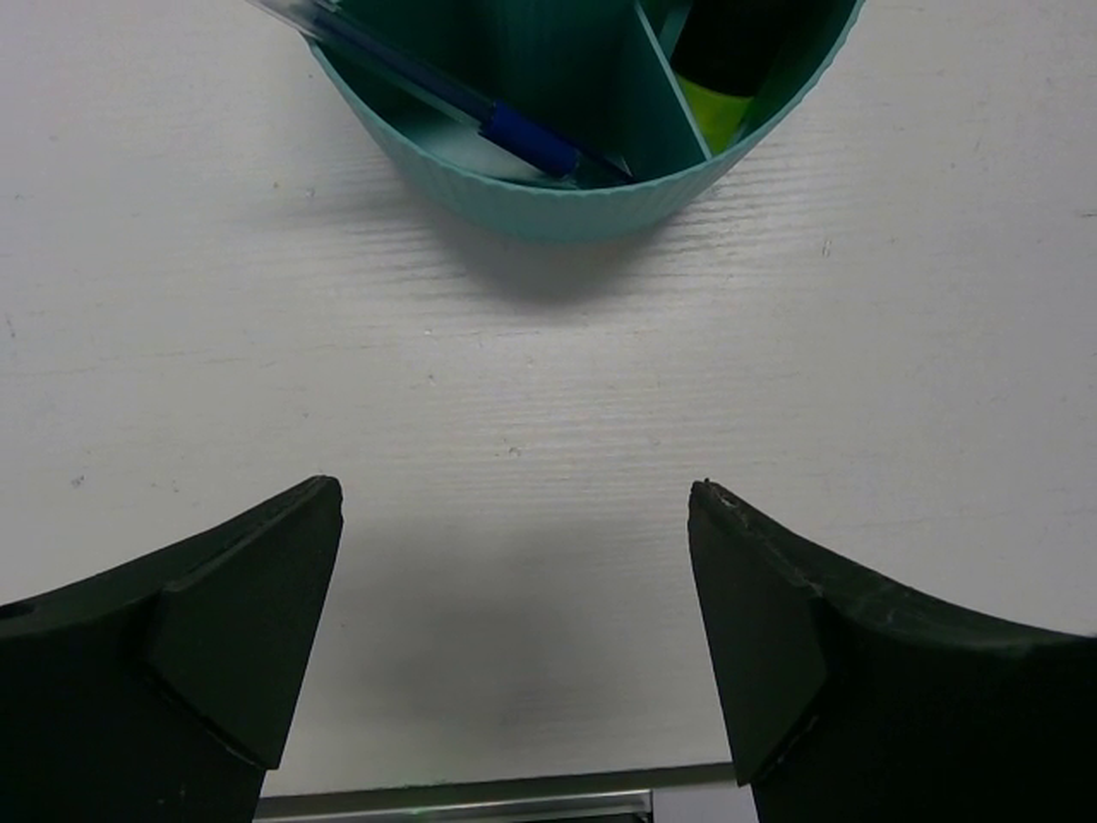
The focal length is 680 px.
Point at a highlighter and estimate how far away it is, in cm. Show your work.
Position in the image: (732, 38)
Endpoints: (681, 36), (764, 81)
Span in pixels = √((764 − 681)² + (81 − 36)²) = 94 px
Physical span ≈ 2.7 cm
Depth = focal length × physical span / span in pixels = 680 × 2.7 / 94 = 19.5 cm
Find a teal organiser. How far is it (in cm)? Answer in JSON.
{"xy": [580, 64], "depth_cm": 18.1}
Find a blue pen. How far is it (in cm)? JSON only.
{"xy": [532, 141], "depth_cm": 18.8}
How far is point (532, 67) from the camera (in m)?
0.19
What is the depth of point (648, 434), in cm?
26.3
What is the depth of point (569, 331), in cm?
26.0
